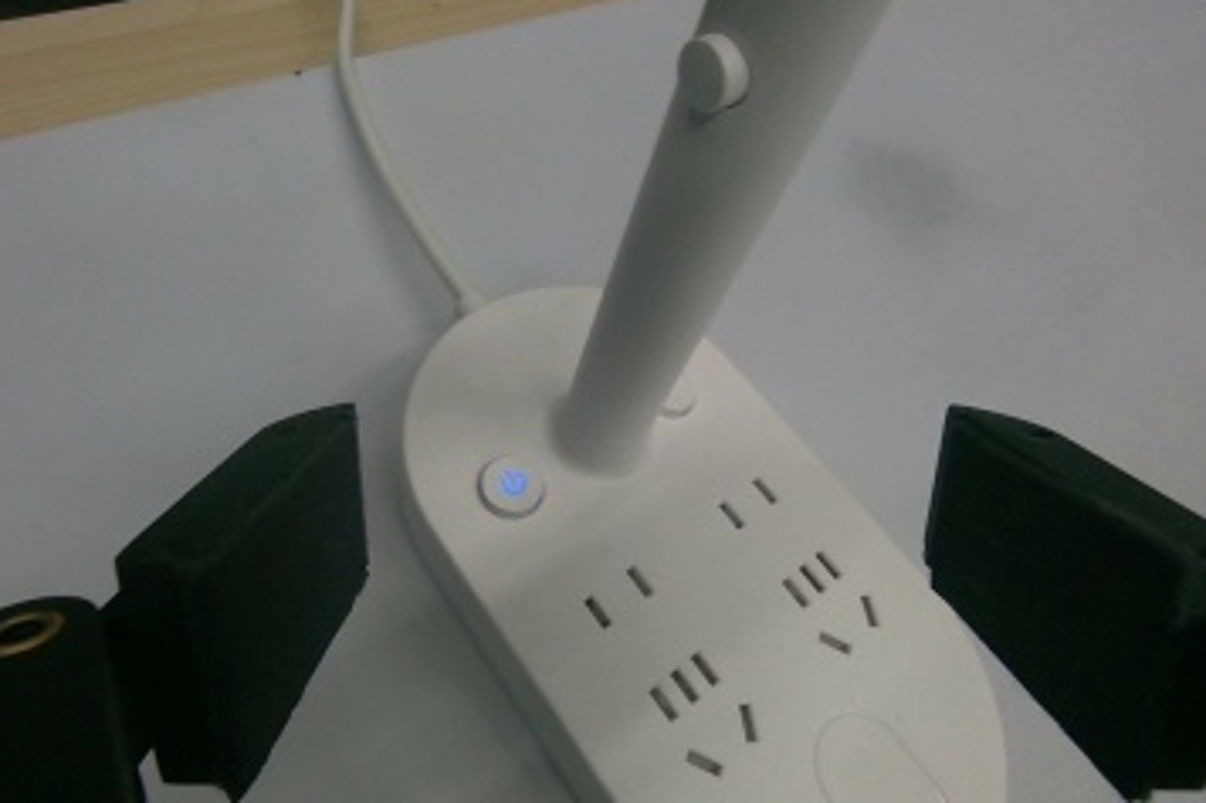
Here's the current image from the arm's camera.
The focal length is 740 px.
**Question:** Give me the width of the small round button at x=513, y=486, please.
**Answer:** approximately 1.5 cm

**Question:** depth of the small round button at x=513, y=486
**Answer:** approximately 17.7 cm

